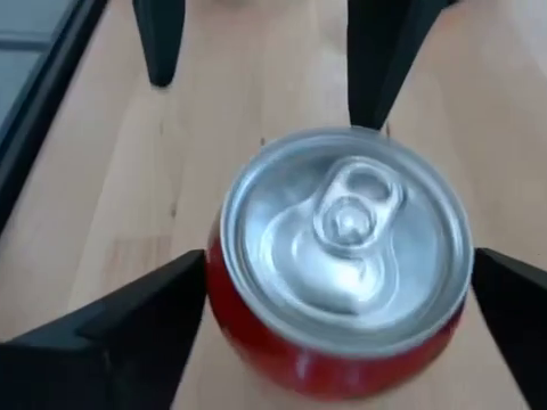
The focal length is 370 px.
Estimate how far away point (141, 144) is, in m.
0.244
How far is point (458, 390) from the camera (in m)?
0.177
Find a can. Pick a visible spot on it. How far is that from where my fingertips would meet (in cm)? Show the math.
Where the fingertips would meet: pixel (340, 268), depth ≈ 10.9 cm
Can: pixel (341, 255), depth ≈ 8.3 cm
Forward = object depth - fingertip depth = 8.3 - 10.9 = -2.6 cm
Right of the fingertips ≈ -0.2 cm
Down from the fingertips ≈ -0.7 cm
Distance = √(forward² + right² + down²) = √((-2.6)² + (-0.2)² + (-0.7)²) = 2.7 cm
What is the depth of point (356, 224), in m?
0.084
